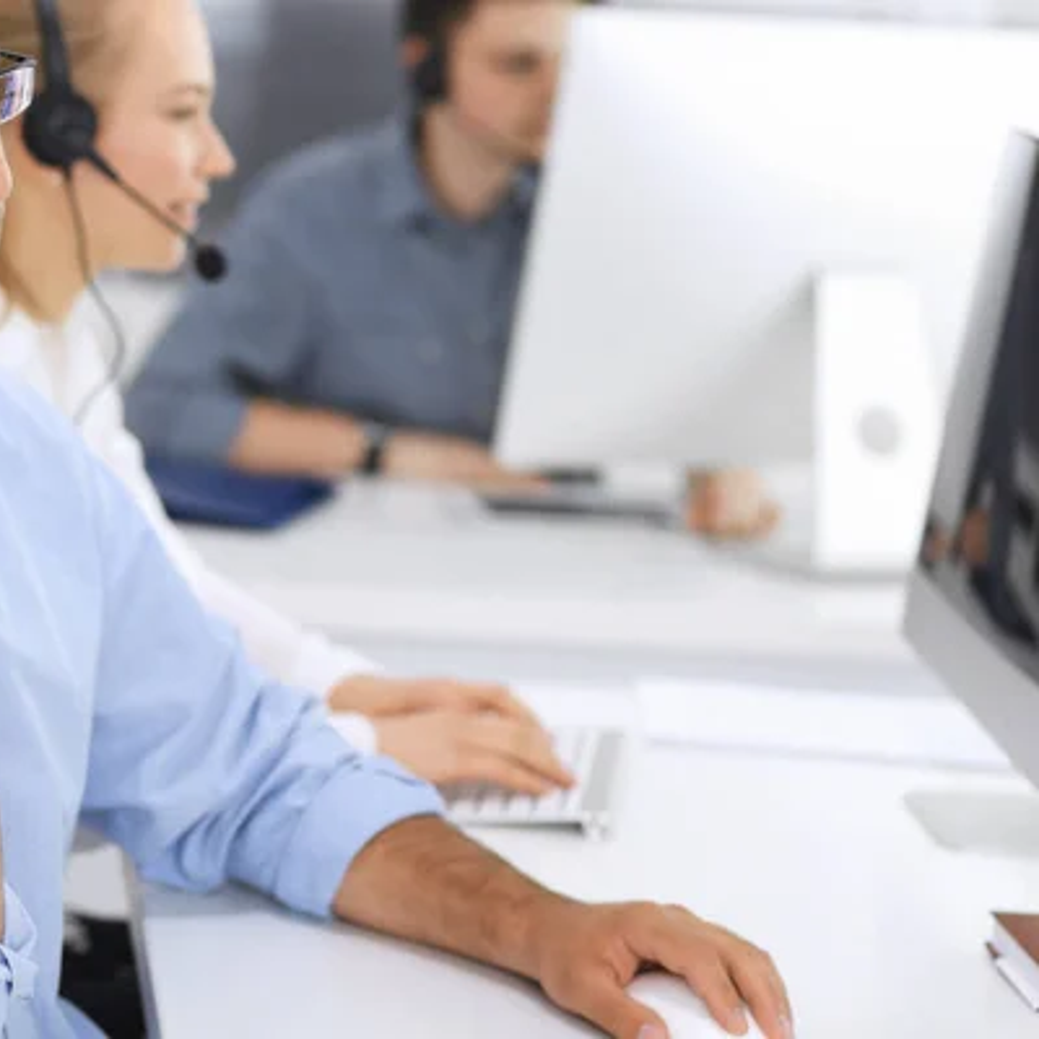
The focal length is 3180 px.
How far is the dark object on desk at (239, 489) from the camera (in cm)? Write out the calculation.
Endpoints: (146, 465), (333, 494)
True size ≈ 15.2 cm
Size in the image = √((333 − 146)² + (494 − 465)²) = 189 px
Distance = focal length × true size / size in the image = 3180 × 15.2 / 189 = 255.7 cm
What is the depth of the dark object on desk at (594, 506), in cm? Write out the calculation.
Endpoints: (481, 496), (681, 511)
True size ≈ 16.6 cm
Size in the image = √((681 − 481)² + (511 − 496)²) = 201 px
Distance = focal length × true size / size in the image = 3180 × 16.6 / 201 = 262.6 cm
